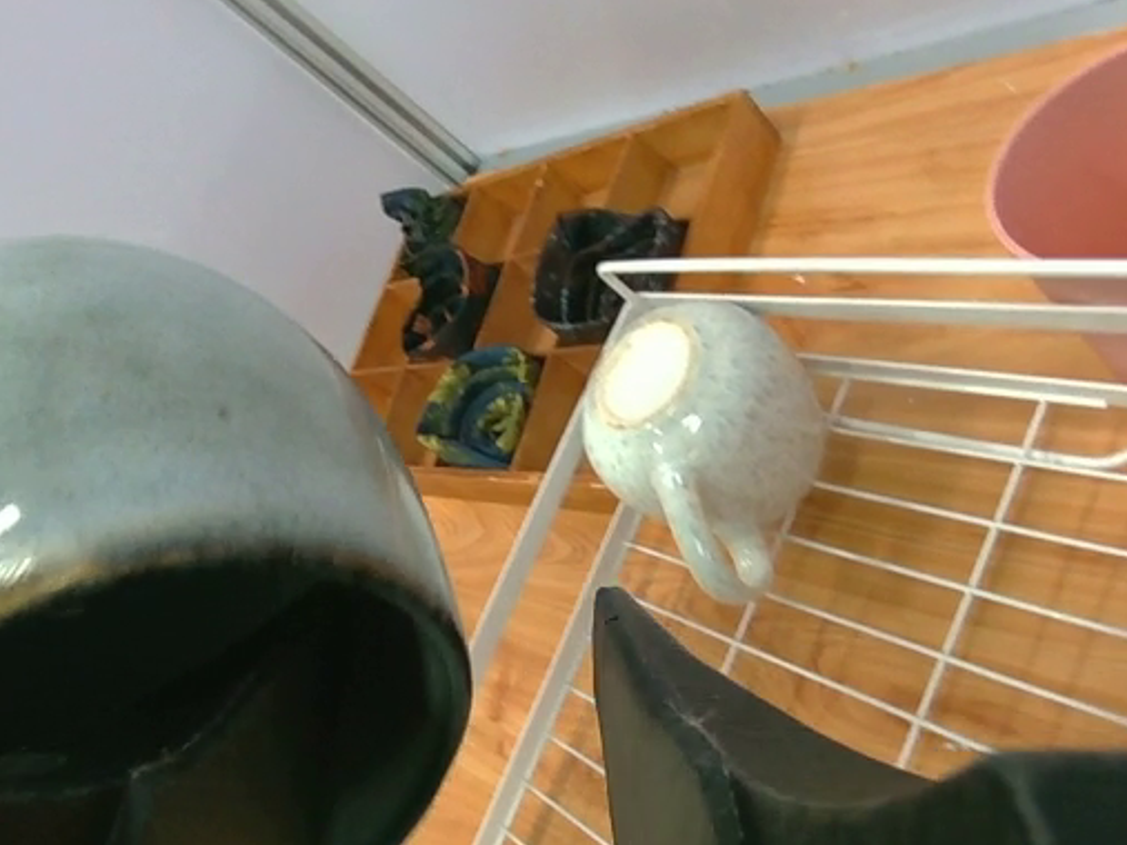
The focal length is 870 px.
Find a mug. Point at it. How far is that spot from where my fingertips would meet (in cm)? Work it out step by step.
Where the fingertips would meet: at (467, 610), depth ~ 14.9 cm
Mug: at (705, 425), depth ~ 33.4 cm
Ahead = object depth - fingertip depth = 33.4 - 14.9 = 18.5 cm
Right of the fingertips ~ 8.4 cm
Down from the fingertips ~ -4.7 cm
Straight-line distance = sqrt(ahead**2 + right**2 + down**2) = sqrt(18.5**2 + 8.4**2 + (-4.7)**2) = 20.9 cm
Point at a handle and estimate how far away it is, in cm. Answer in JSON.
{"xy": [741, 581], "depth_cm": 34.8}
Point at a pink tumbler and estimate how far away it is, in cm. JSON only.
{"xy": [1112, 170], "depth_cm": 28.9}
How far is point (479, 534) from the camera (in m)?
0.610
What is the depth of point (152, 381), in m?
0.091
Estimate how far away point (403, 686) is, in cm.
12.5
